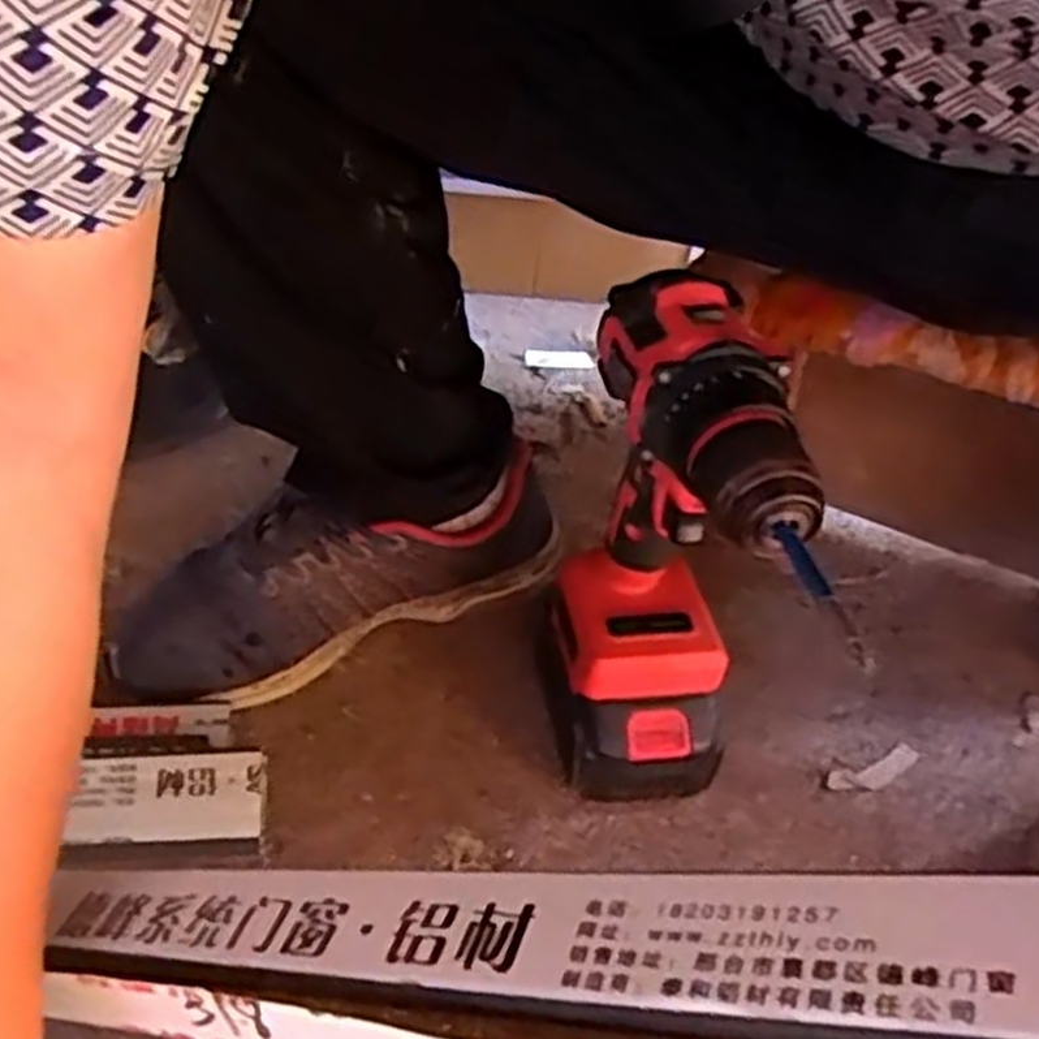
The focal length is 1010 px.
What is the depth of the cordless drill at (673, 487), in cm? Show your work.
Edge pixels: (721, 281), (625, 800)
Physical span ≈ 24.0 cm
Span in the image = sqrt((721 - 625)^2 + (800 - 281)^2) = 528 px
Depth = focal length * physical span / span in the image = 1010 * 24.0 / 528 = 45.9 cm
